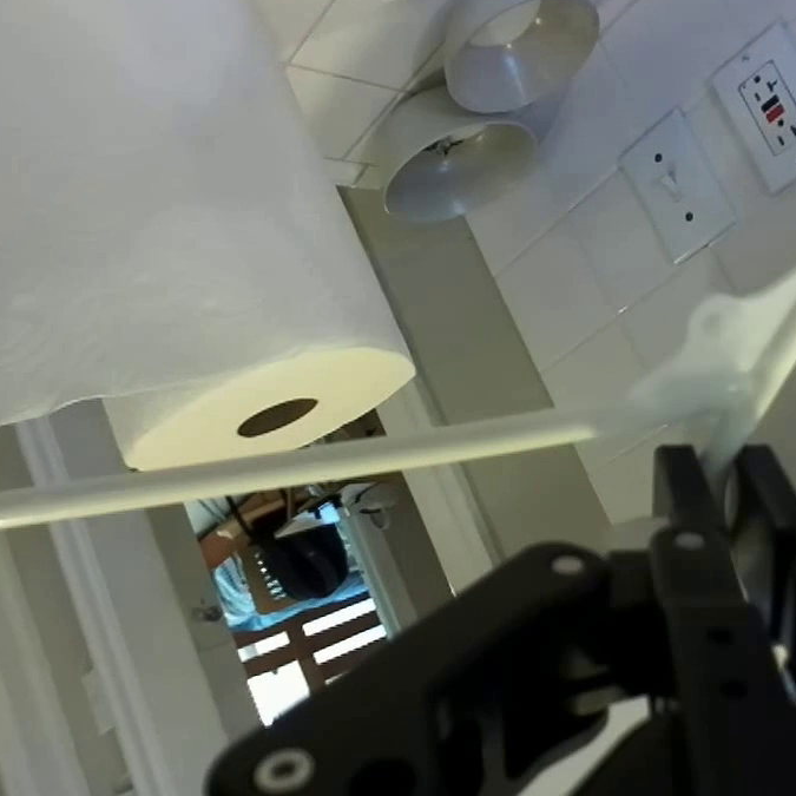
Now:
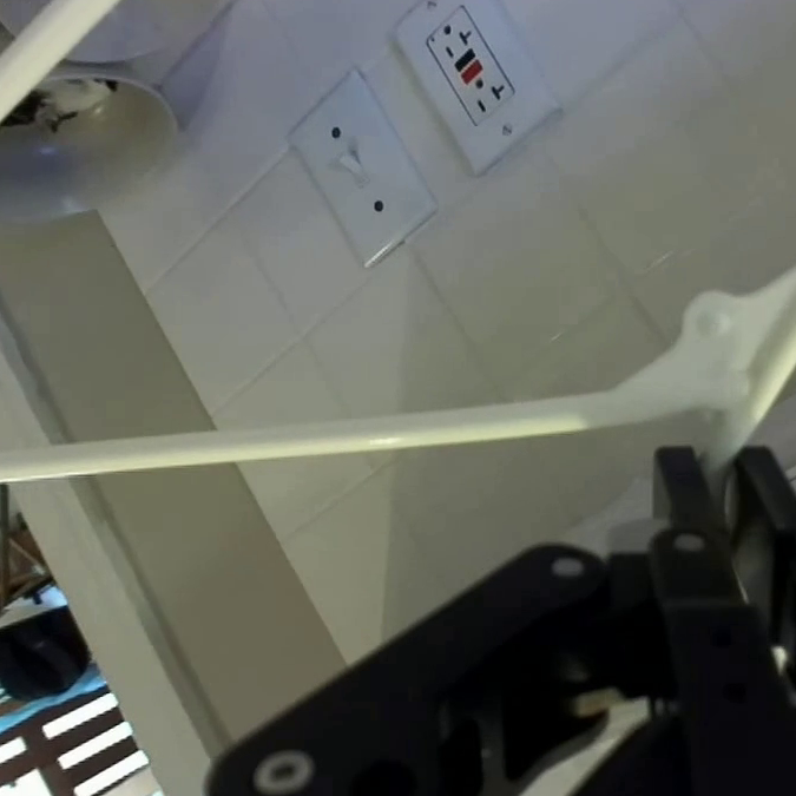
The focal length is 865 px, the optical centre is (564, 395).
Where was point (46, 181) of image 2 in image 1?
[439, 192]
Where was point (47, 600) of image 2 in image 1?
[324, 516]
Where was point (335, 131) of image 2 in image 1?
[657, 156]
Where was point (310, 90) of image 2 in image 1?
[639, 123]
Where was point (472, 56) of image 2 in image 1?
[776, 100]
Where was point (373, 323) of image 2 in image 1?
[676, 309]
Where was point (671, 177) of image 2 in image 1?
out of view
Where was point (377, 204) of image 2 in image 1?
[688, 215]
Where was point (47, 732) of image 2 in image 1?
[306, 631]
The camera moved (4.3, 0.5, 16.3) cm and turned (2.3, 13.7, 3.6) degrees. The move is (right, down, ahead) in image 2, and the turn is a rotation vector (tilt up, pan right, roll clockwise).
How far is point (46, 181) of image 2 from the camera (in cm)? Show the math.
Same point in image 1: (439, 192)
Lens distortion: small
With the camera's turn undone = (439, 192) rotated by (-2.3, -13.7, -3.6) degrees = (206, 231)
Parallax in x = 206 - 46 = 160 px
Pixels from centre = 206 - 564 = -358 px
Depth = (focal length * move right - pixels from centre * move ahead) / parallax = (865 * 4.3 - (-358) * 16.3) / 160 = (3719.5 - (-5835.4)) / 160 = 9554.9 / 160 = 59.7 cm
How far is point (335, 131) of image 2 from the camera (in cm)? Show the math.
Same point in image 1: (657, 156)
Lens distortion: small
With the camera's turn undone = (657, 156) rotated by (-2.3, -13.7, -3.6) degrees = (435, 193)
Parallax in x = 435 - 335 = 100 px
Pixels from centre = 435 - 564 = -129 px
Depth = (focal length * move right - pixels from centre * move ahead) / parallax = (865 * 4.3 - (-129) * 16.3) / 100 = (3719.5 - (-2102.7)) / 100 = 5822.2 / 100 = 58.2 cm
